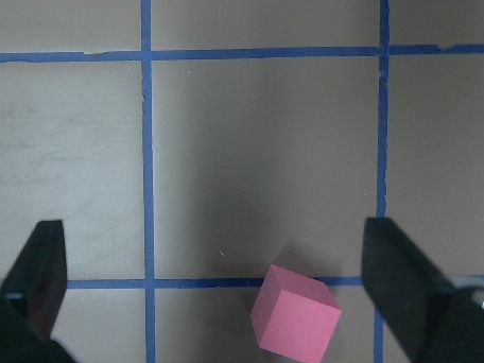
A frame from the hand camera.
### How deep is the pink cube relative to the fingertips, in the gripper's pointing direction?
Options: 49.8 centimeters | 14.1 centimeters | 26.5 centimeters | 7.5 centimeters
26.5 centimeters

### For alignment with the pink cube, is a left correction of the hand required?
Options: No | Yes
No

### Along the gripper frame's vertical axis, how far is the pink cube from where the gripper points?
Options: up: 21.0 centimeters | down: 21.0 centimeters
down: 21.0 centimeters

